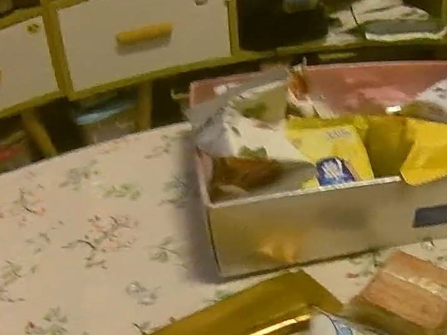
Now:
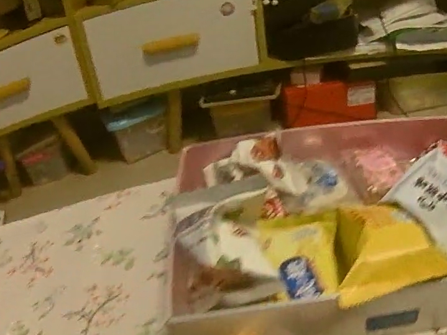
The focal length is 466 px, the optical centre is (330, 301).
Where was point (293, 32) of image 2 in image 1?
[265, 22]
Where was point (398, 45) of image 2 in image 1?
[368, 35]
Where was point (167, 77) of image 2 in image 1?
[140, 67]
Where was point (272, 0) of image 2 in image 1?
out of view
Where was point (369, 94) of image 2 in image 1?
hidden
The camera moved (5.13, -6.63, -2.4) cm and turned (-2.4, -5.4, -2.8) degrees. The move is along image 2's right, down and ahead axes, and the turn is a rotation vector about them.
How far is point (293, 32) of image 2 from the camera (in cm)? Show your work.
In image 1: (265, 22)
Lens distortion: too large to triangulate
Depth ≈ 87.9 cm
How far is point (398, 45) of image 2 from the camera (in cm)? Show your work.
In image 1: (368, 35)
Lens distortion: too large to triangulate
Depth ≈ 93.8 cm
